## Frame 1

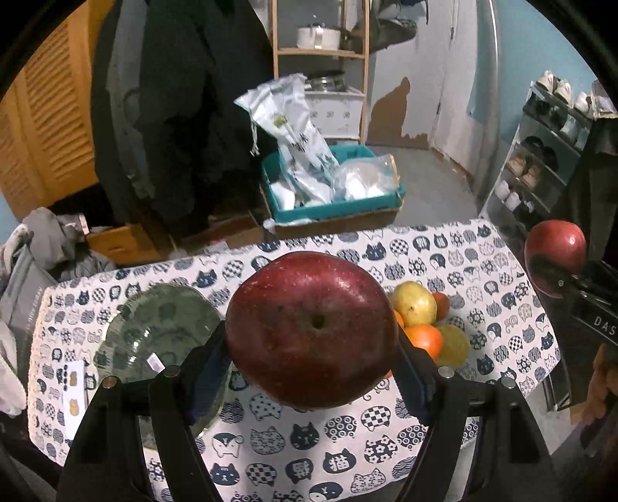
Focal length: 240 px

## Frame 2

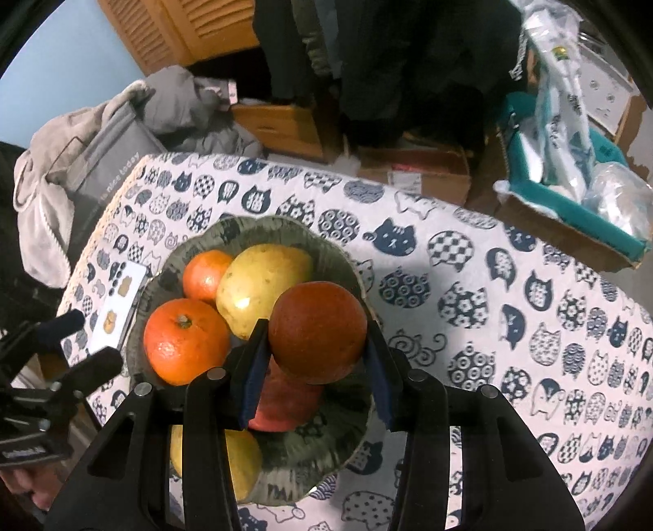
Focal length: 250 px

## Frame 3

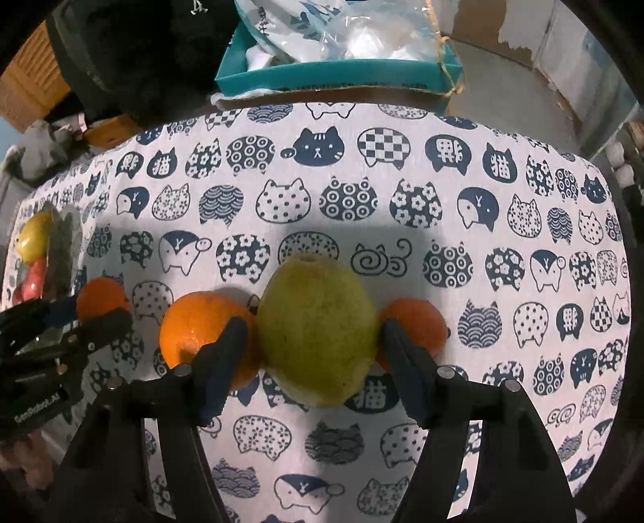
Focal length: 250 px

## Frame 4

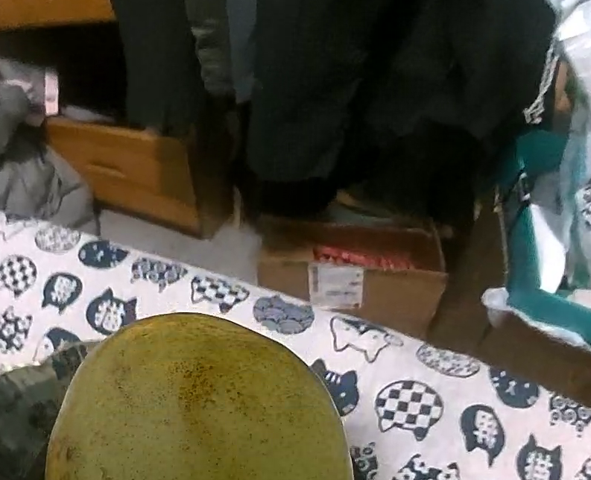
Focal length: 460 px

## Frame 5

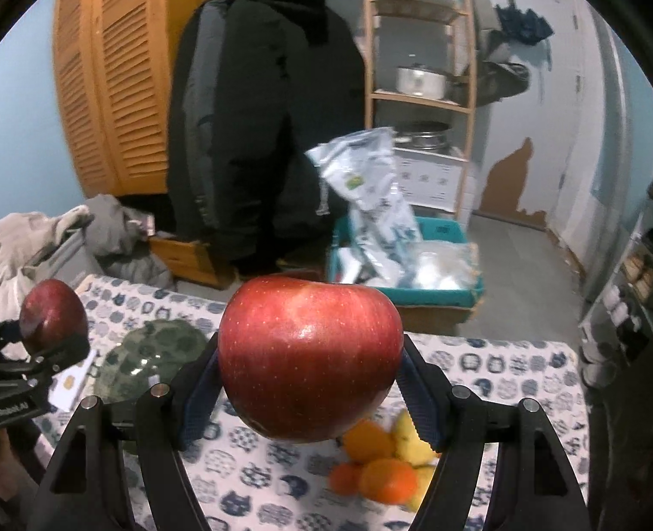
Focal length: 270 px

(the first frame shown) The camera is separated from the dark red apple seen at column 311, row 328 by 7.7 centimetres.
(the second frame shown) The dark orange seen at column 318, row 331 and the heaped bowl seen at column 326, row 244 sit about 9.5 centimetres from each other.
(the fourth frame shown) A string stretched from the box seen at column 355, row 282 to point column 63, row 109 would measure 64.0 centimetres.
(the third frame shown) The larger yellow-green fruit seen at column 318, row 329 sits 9.4 centimetres from the camera.
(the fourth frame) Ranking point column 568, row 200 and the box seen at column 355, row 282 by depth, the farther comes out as the box seen at column 355, row 282.
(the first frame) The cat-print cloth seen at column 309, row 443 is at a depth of 21.8 centimetres.
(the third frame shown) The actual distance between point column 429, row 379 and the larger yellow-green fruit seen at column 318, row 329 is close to 4.6 centimetres.
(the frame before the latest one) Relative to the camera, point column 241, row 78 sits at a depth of 46.6 centimetres.
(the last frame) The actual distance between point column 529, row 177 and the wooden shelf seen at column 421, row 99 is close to 120.6 centimetres.
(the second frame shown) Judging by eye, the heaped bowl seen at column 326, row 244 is 17.9 centimetres from the camera.
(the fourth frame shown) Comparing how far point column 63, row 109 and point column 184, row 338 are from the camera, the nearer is point column 184, row 338.
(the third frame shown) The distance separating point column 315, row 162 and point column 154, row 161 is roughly 16.3 centimetres.
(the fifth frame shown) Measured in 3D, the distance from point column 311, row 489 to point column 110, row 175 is 113.9 centimetres.
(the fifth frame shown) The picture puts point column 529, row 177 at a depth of 122.9 centimetres.
